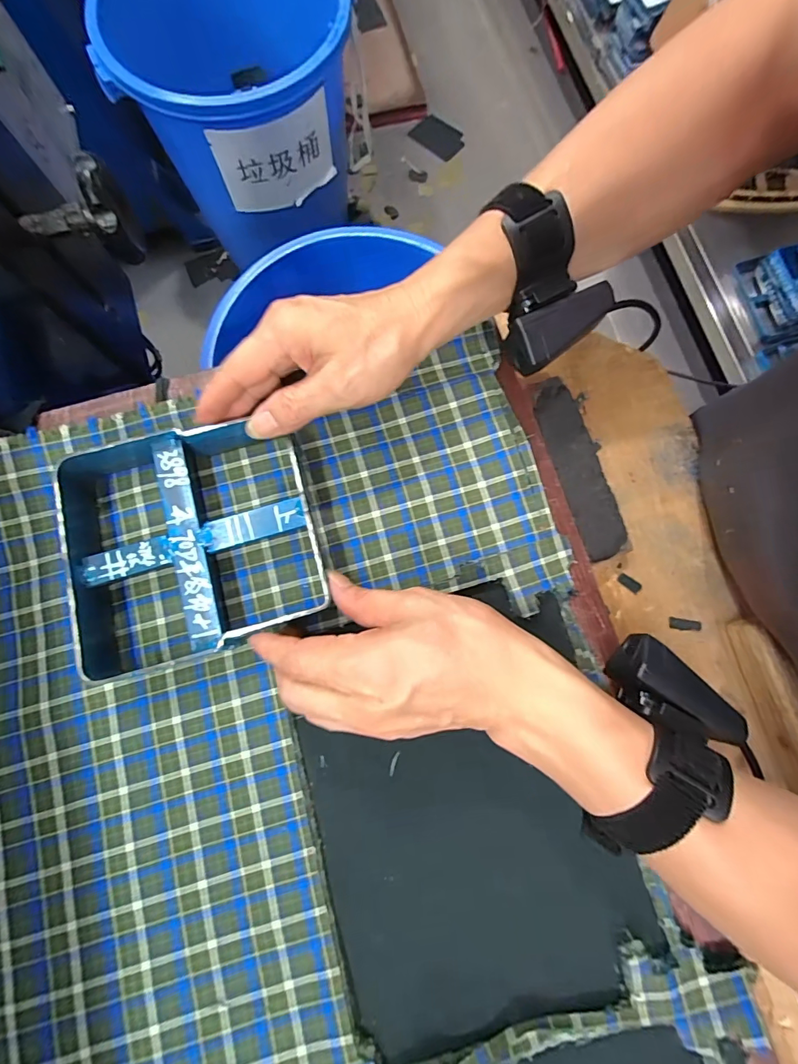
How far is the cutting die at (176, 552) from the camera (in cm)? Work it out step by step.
Edges: (68, 574), (310, 511)
Actual size ≈ 16.3 cm
Size in pixels = √((310 - 68)² + (574 - 511)²) = 250 px
Focal length ≈ 430 px
Distance = focal length · actual size / size in pixels = 430 · 16.3 / 250 = 28.0 cm
